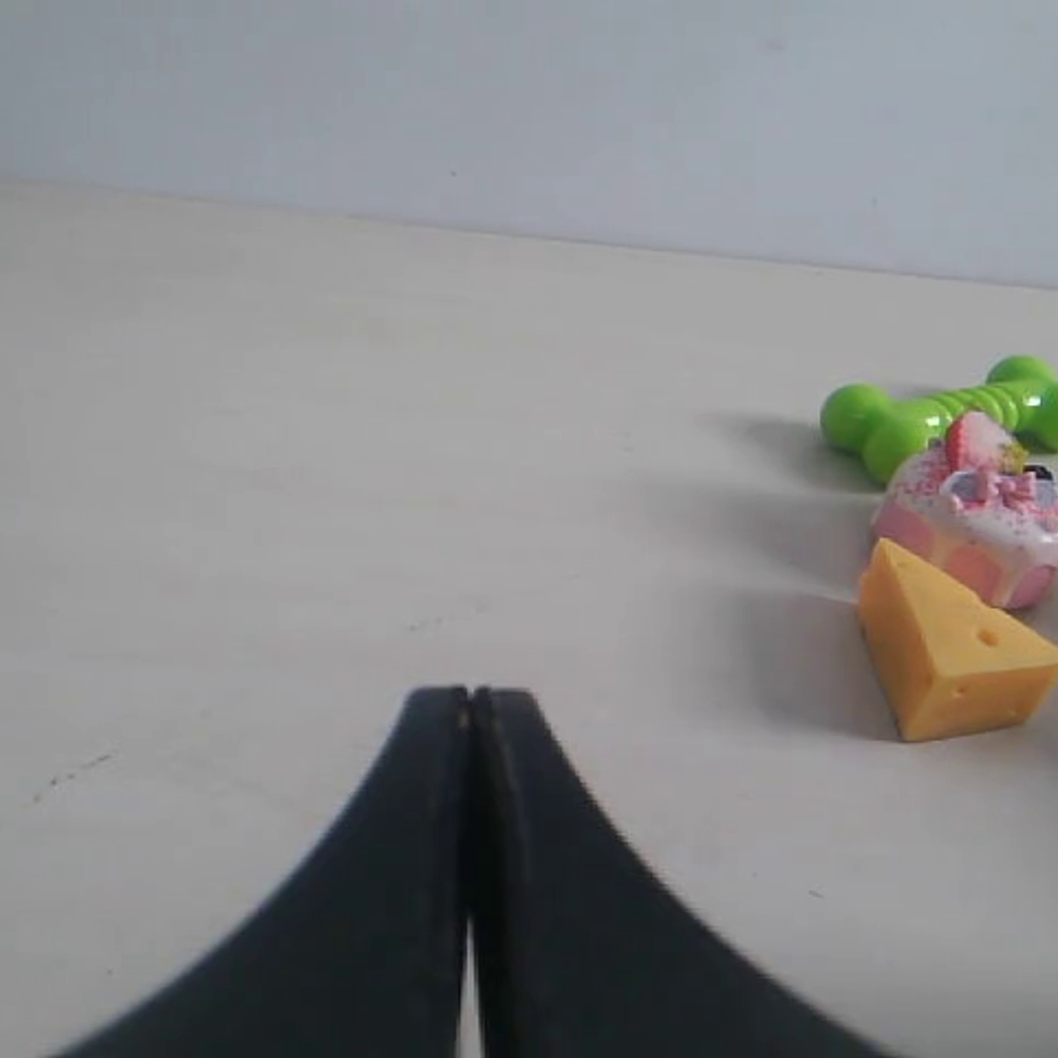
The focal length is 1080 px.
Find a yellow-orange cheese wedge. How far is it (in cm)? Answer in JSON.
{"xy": [957, 644], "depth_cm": 33.7}
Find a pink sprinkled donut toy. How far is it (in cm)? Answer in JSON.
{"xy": [975, 514], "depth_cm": 38.2}
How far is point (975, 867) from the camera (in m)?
0.312
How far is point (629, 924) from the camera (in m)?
0.073
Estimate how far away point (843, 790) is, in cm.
33.1
